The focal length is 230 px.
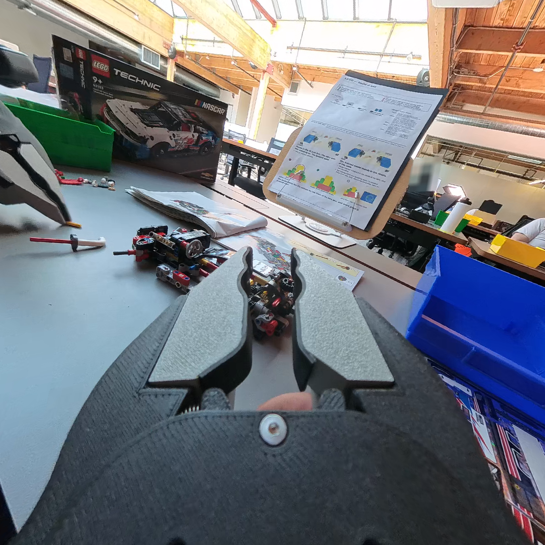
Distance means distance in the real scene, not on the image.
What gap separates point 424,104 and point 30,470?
88.4 centimetres

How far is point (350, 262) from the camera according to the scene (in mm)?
545

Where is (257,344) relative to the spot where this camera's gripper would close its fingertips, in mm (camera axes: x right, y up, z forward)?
(-14, -87, 80)

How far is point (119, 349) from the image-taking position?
0.185m

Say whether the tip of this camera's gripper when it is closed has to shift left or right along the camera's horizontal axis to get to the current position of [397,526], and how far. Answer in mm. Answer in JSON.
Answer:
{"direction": "right", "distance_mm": 21}

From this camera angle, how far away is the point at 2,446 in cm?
12.0

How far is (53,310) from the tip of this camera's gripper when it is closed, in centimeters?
20.2

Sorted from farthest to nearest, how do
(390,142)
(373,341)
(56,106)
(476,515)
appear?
(56,106)
(390,142)
(373,341)
(476,515)

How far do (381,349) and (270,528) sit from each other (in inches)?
2.07

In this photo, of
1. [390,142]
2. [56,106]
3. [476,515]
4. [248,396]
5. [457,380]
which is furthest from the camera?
[56,106]

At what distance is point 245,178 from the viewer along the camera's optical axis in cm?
269.0

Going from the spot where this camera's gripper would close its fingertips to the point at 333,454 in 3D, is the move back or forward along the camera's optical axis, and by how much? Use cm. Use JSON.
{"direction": "back", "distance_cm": 10.7}

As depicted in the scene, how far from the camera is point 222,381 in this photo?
2.67 inches

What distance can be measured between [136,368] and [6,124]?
0.408m

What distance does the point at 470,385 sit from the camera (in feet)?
0.899

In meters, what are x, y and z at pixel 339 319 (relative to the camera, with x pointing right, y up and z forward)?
(0.024, -0.017, 0.083)

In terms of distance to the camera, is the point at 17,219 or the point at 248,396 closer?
the point at 248,396

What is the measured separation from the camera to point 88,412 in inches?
2.21

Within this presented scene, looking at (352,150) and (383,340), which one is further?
(352,150)

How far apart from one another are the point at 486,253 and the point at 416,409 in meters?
1.787

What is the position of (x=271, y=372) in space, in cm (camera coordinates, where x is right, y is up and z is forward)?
(-0.1, -9.1, 20.9)

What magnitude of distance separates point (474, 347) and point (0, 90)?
1141 mm

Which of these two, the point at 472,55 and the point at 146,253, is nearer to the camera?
the point at 146,253

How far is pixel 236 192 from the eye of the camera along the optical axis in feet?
2.782

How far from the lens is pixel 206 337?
0.076 meters

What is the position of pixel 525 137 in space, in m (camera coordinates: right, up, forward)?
(5.383, 2.862, 4.859)

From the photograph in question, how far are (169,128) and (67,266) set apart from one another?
701 mm
